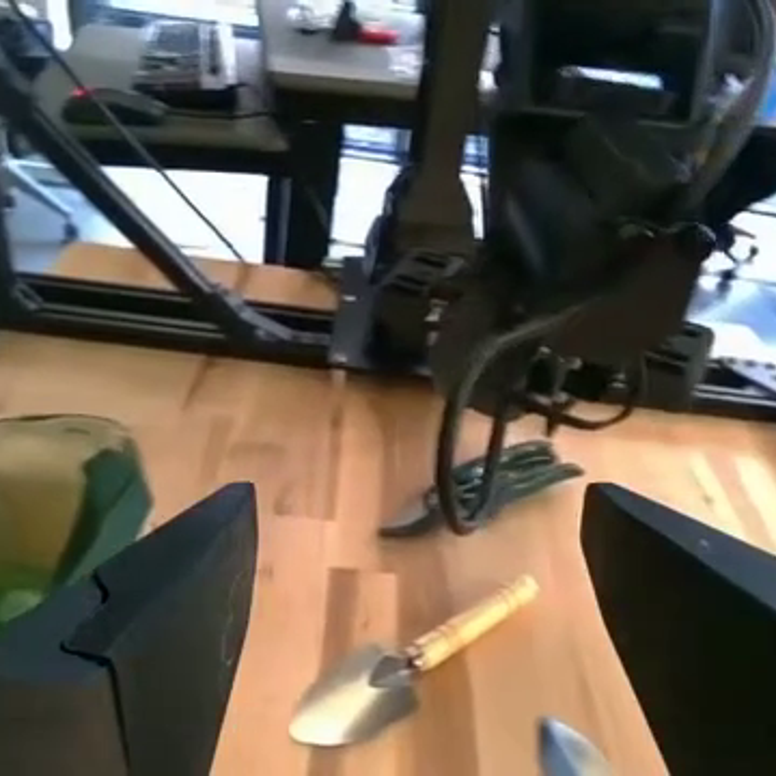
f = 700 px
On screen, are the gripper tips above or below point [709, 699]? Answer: above
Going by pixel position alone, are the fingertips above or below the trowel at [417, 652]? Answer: above
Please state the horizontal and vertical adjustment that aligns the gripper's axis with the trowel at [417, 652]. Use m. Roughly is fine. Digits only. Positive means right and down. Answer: [0.02, 0.22]
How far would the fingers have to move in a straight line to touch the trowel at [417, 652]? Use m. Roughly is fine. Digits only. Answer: 0.32
